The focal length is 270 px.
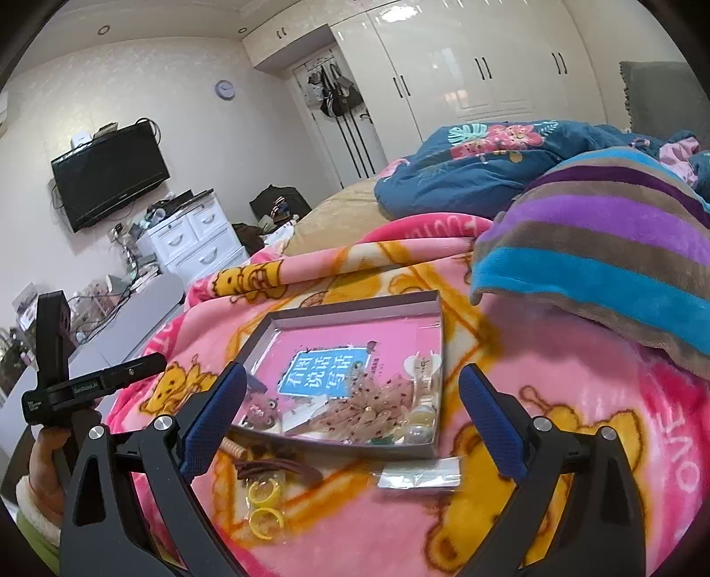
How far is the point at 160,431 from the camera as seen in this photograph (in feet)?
0.198

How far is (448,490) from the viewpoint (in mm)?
181

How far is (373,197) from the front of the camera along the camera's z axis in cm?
118.5

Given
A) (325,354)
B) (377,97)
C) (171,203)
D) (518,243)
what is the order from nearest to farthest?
(518,243) < (325,354) < (171,203) < (377,97)

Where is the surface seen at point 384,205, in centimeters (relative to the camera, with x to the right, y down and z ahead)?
(9.8, -27.2, 82.6)

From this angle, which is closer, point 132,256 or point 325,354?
point 325,354

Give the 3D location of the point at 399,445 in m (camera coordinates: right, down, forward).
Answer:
(0.040, 0.132, 0.206)

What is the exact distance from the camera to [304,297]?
0.569 metres

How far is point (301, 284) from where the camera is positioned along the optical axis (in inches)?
24.22

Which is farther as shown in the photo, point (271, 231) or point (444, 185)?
point (271, 231)

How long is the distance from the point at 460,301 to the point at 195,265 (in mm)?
1507

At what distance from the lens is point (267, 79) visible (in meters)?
2.401

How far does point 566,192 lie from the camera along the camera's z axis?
22.4 centimetres

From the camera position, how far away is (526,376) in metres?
0.239

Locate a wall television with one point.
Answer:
(109, 175)

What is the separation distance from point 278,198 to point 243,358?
2.108m

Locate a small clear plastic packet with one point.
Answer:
(417, 477)

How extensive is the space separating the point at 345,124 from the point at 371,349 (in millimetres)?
3293

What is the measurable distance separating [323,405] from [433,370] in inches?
5.08
